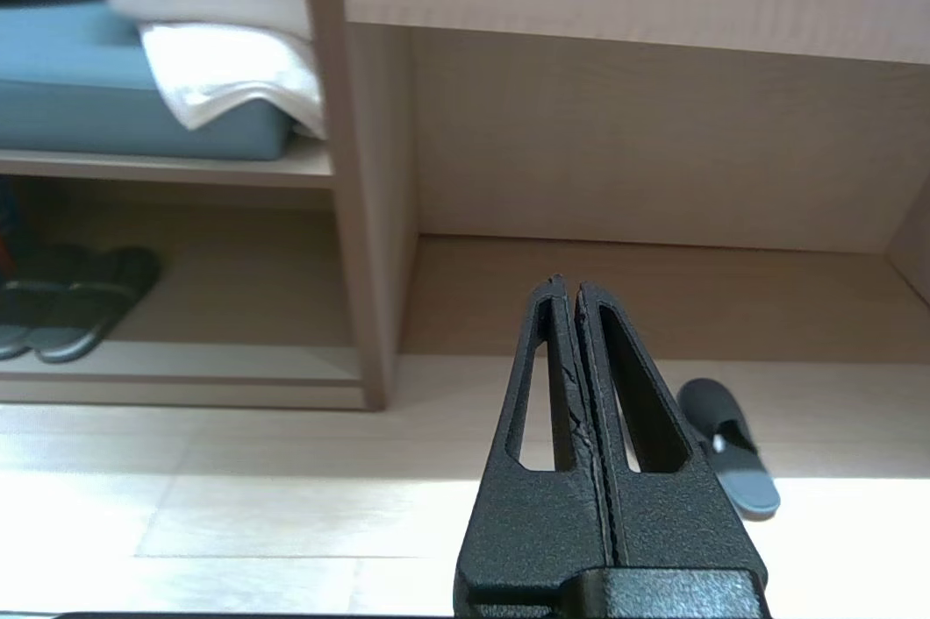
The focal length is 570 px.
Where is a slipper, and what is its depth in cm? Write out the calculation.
Position in the image: (706, 401)
Endpoints: (695, 380), (766, 517)
Apparent size = √((766 - 695)² + (517 - 380)²) = 154 px
Real size ≈ 25.7 cm
Distance from the camera = focal length · real size / apparent size = 570 · 25.7 / 154 = 95.1 cm
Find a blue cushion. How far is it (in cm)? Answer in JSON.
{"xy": [59, 81], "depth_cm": 61.9}
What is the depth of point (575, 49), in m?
1.07
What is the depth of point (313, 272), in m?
1.09
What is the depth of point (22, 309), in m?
0.91
